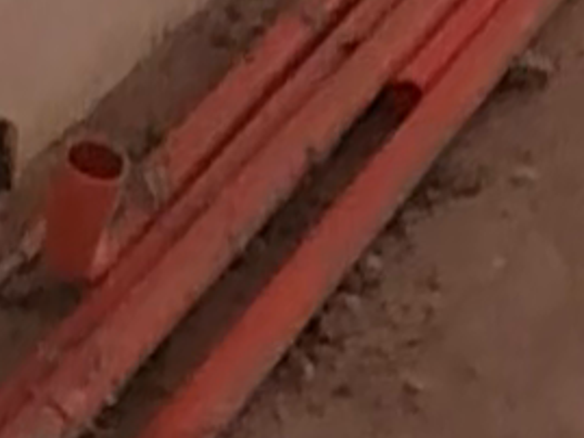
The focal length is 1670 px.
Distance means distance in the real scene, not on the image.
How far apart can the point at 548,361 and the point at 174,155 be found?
30.5 centimetres

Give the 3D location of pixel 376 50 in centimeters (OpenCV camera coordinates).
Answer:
(6.6, -13.2, 133.9)

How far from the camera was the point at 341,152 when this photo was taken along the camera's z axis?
1.243 meters

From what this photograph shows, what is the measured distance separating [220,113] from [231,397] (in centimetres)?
31.9

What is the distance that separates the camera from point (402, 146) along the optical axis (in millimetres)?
1240

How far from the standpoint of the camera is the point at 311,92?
1298 mm

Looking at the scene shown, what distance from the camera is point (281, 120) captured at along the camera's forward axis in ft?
4.140

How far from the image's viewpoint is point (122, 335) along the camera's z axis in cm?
96.6

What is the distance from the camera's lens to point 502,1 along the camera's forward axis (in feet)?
4.824

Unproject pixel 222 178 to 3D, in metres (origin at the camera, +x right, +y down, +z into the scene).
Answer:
(-0.047, -0.027, 1.145)

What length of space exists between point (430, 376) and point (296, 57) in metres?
0.407

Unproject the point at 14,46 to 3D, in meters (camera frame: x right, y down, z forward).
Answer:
(-0.191, -0.120, 1.144)

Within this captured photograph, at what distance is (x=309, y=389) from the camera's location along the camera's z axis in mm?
985

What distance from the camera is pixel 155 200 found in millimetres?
1089

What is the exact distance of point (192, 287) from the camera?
1.042 m

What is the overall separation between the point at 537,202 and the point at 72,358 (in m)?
0.401

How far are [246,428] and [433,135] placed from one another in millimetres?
377

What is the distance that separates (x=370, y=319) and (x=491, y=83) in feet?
1.160
